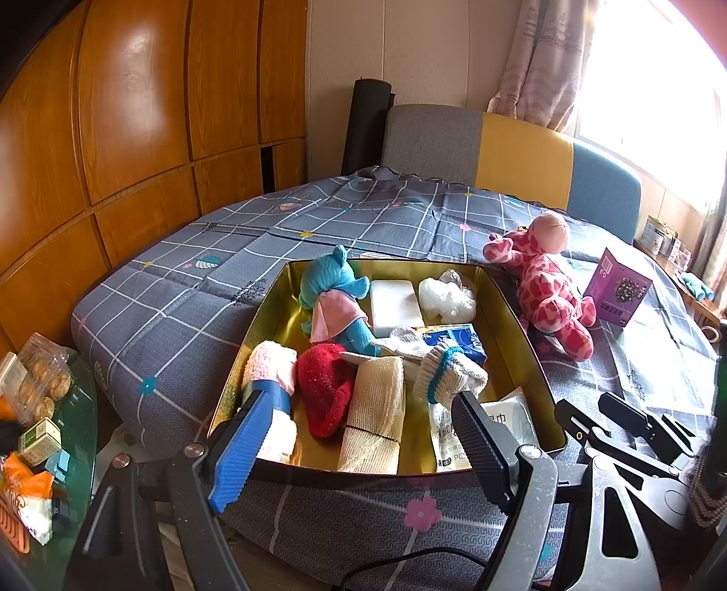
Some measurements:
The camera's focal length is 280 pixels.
- Find the depth of the spot at pixel (572, 229). [cm]
- around 65.7 cm
- What is the depth value of the spot at pixel (585, 305)? [cm]
- around 33.8 cm
- Along the viewing direction, how far away is the spot at pixel (397, 283)? [cm]
- around 36.5 cm
